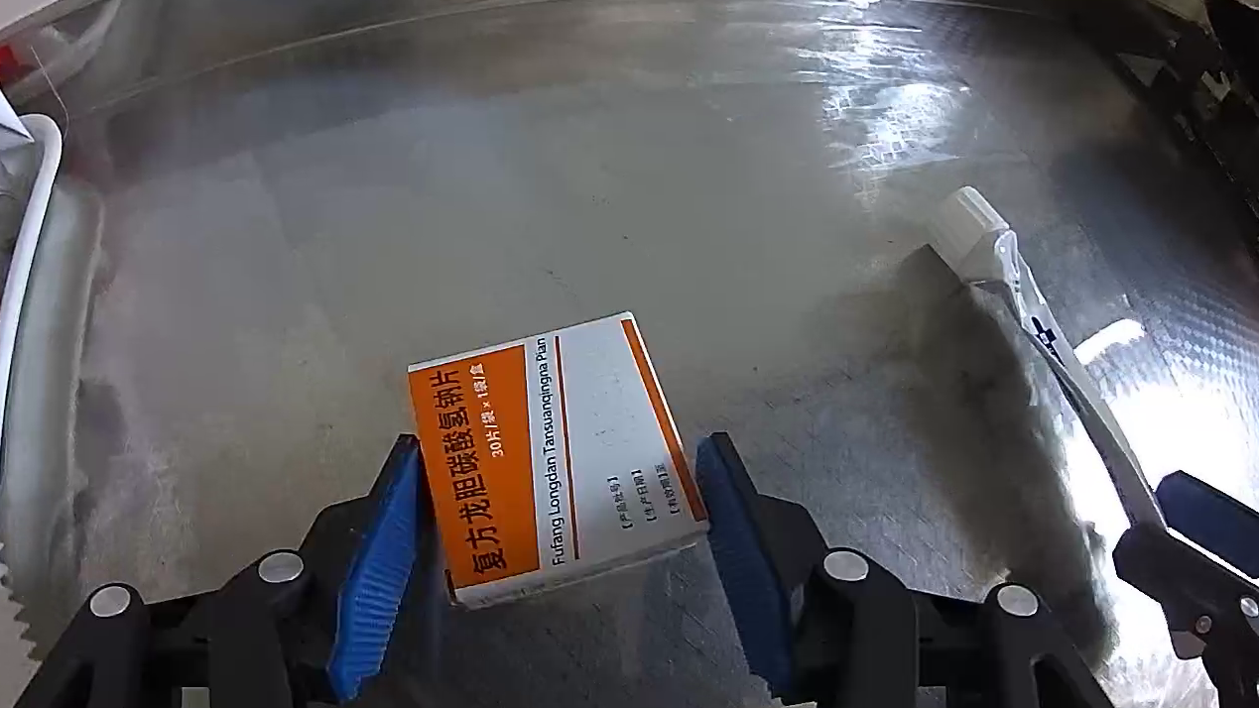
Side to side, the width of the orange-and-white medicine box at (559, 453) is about 0.046 m.
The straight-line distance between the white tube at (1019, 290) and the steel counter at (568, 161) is 0.147 m.
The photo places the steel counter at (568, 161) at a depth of 0.181 m.
